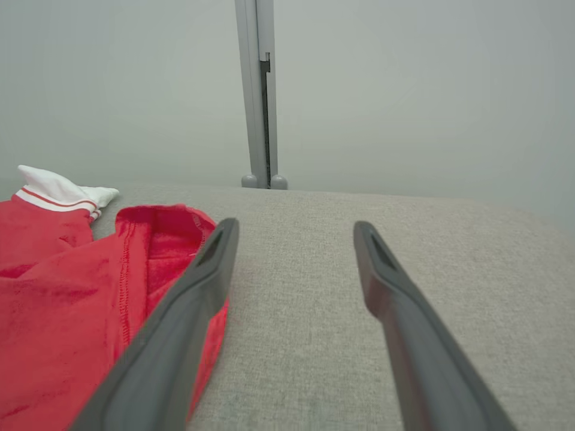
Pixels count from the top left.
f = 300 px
Depth to the shirt at (26, 288), please. Tell me briefly.
=> 0.21 metres or so.
is the spot at (27, 349) further away than 0.32 metres from cam
(Y/N)
=> N.
Compared with the spot at (448, 303), is the spot at (24, 214) closer to the camera? (Y/N)
=> N.
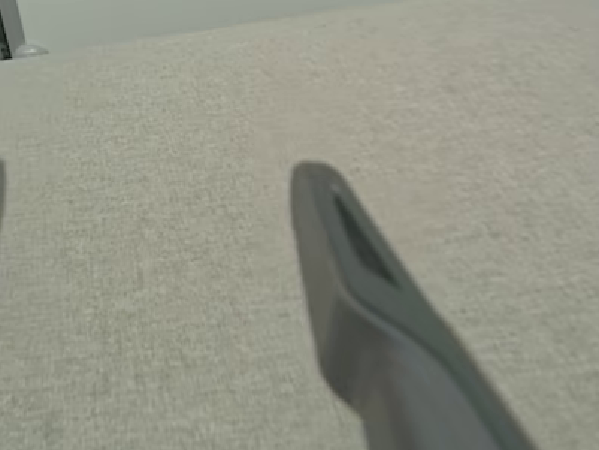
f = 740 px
Depth to the spot at (516, 347), please. Tell me briefly.
=> 0.23 metres or so.
is the spot at (466, 280) further away than 0.2 metres from cam
(Y/N)
=> Y.
Compared with the spot at (84, 347), is the spot at (39, 244) closer to the camera? (Y/N)
=> N.
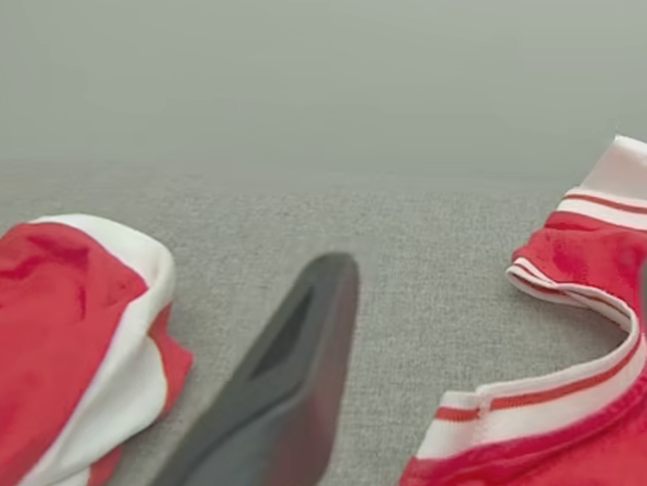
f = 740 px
Depth to the spot at (544, 368), please. Tell me briefly.
=> 0.25 metres or so.
is the spot at (71, 232) further away than 0.5 metres from cam
(Y/N)
=> N.
Compared with the spot at (11, 135), is the spot at (552, 292) closer to the camera? (Y/N)
=> Y.
